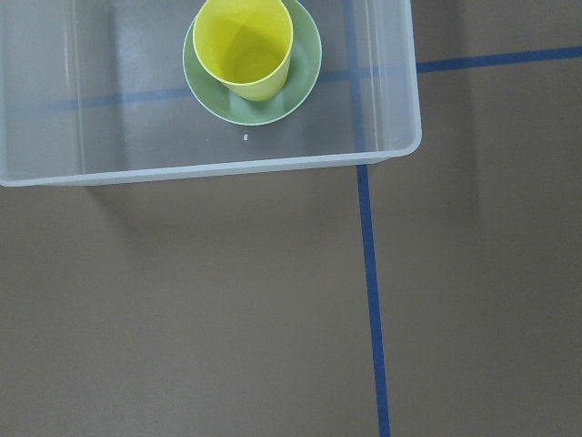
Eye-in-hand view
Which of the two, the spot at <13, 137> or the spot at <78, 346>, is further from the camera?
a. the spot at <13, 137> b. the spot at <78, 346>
b
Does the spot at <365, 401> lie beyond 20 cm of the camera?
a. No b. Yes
b
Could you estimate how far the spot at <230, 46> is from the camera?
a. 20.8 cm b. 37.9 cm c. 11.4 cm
b
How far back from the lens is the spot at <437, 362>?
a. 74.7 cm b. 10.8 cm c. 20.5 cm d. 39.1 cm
d
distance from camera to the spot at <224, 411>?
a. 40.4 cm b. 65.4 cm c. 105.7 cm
a
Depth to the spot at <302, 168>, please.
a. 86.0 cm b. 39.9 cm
b
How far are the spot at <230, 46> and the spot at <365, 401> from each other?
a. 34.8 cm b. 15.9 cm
a
